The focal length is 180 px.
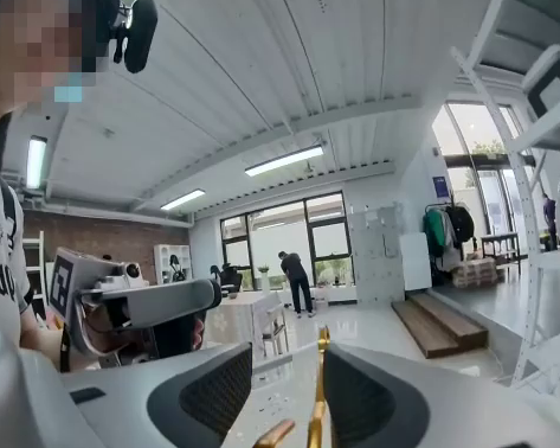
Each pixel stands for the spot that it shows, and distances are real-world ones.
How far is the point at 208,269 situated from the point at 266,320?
3188 millimetres

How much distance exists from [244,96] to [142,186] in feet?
8.295

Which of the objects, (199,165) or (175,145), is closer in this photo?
(175,145)

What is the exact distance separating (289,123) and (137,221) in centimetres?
373.7

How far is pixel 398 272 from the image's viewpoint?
2.559 m

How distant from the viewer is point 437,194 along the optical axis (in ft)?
8.702

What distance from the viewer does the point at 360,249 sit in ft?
9.523

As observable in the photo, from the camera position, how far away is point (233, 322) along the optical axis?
1455 millimetres

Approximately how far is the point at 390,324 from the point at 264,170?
2.733m

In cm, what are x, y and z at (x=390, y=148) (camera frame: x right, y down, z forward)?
(185.8, -135.9, 272.8)

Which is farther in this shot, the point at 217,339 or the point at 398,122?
the point at 398,122

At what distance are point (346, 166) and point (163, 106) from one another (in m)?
3.015

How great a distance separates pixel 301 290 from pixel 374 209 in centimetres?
194.2

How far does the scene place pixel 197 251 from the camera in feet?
14.679

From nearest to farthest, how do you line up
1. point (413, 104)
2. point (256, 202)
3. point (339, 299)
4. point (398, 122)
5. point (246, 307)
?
1. point (246, 307)
2. point (413, 104)
3. point (398, 122)
4. point (339, 299)
5. point (256, 202)

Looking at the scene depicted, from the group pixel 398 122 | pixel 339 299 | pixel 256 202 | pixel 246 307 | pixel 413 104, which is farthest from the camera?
pixel 256 202

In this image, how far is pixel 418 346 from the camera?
121.4cm

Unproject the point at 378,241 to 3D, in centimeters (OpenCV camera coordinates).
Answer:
(167.3, 25.6, 278.8)

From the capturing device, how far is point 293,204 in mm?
4052

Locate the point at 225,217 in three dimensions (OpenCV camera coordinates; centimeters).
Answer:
(-135.1, -17.9, 441.3)

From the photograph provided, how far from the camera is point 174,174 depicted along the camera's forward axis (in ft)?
9.309

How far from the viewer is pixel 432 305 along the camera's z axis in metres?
1.726

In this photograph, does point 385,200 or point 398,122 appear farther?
point 385,200
